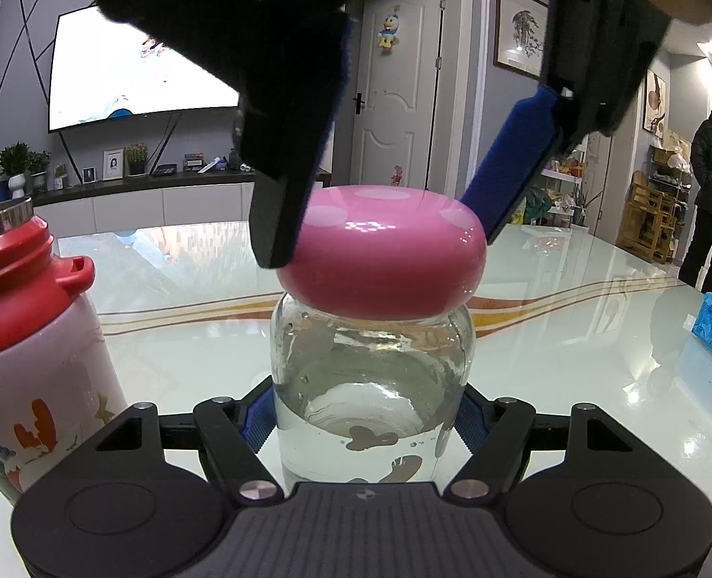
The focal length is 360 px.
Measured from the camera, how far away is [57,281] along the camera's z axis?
0.085m

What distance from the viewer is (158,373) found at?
0.706ft

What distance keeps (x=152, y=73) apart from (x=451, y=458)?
2038mm

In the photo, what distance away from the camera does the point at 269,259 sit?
77mm

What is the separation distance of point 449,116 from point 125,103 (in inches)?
74.30

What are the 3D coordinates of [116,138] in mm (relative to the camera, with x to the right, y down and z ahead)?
(-1306, -817, 1511)

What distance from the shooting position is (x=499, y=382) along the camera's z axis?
242 millimetres

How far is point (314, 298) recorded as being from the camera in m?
0.079

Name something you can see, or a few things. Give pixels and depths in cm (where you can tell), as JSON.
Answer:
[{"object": "pink dotted cap", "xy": [386, 251], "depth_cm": 6.9}, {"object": "clear glass bottle", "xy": [372, 391]}]

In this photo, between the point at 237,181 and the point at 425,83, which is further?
the point at 425,83

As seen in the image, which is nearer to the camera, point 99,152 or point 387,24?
point 99,152

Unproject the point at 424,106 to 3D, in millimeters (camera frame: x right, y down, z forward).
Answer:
(442, -1205, 2123)

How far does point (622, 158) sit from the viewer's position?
2401mm

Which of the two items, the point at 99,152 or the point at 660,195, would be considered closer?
the point at 99,152

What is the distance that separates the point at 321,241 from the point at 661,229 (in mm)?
3752

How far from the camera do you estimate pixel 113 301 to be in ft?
0.972

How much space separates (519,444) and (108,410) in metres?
0.119

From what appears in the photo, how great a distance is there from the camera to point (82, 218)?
1345 mm
